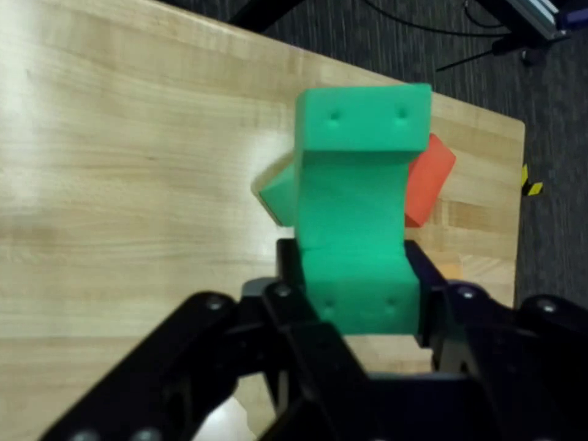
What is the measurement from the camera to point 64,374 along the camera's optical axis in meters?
0.277

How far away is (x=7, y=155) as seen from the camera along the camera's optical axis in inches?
10.27

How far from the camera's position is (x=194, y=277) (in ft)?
1.051

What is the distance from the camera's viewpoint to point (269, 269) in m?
0.351

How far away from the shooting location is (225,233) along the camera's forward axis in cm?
33.2

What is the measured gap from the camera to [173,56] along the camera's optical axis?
31.2cm

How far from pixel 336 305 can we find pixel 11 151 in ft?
0.752

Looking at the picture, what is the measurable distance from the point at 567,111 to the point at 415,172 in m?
2.353

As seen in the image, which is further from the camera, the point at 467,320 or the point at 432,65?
the point at 432,65

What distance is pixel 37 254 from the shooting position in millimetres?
269

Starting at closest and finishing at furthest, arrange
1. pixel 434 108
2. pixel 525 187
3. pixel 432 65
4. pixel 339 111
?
pixel 339 111 → pixel 434 108 → pixel 432 65 → pixel 525 187

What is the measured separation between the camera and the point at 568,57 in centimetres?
230.0

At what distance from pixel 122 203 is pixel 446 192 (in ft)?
1.006

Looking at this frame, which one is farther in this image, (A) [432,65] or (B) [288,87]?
(A) [432,65]

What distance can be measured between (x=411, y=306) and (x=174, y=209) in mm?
210

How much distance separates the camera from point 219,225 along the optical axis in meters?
0.329

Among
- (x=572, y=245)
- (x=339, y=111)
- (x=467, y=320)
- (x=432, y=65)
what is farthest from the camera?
(x=572, y=245)

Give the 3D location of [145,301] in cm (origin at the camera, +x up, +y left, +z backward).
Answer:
(-5.5, 10.2, -30.2)

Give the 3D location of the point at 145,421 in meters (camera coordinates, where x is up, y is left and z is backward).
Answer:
(-0.036, 0.027, -0.080)

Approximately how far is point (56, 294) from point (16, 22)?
168 mm

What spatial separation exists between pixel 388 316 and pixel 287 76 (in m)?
0.260

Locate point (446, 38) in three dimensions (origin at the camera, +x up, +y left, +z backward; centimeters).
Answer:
(75.1, -62.8, -189.8)
